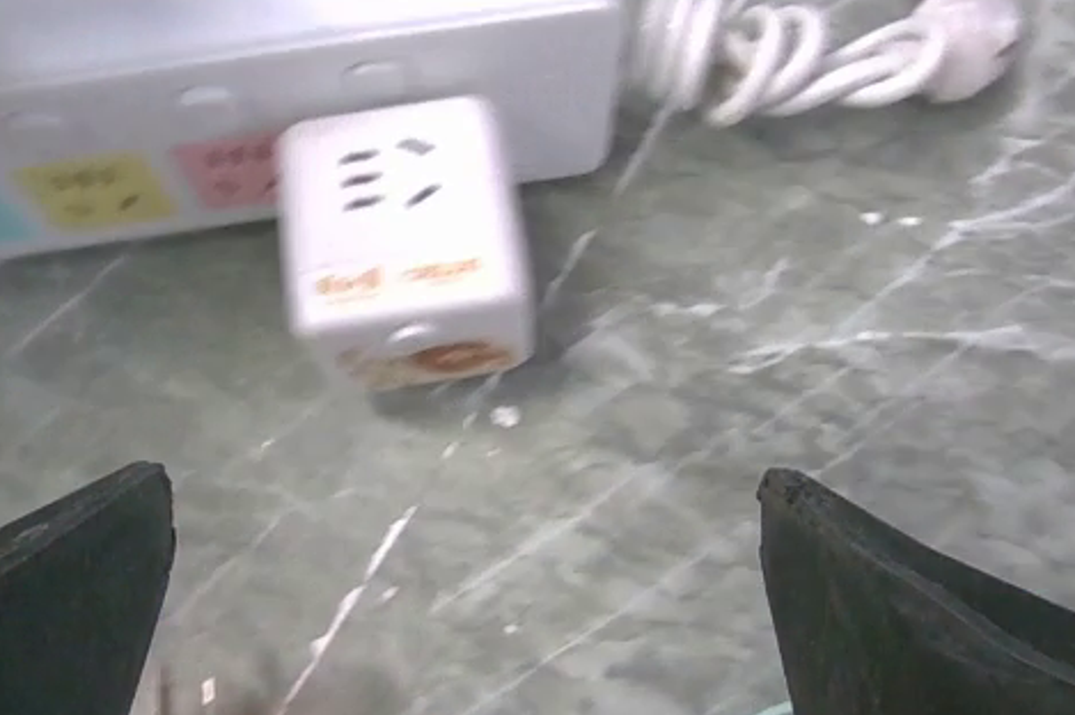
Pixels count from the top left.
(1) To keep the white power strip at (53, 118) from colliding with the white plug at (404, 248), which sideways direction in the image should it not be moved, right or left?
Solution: Right
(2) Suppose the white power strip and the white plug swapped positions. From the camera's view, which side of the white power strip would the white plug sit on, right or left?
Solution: Left
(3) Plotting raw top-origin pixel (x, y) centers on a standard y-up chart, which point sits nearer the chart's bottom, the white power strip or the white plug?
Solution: The white power strip
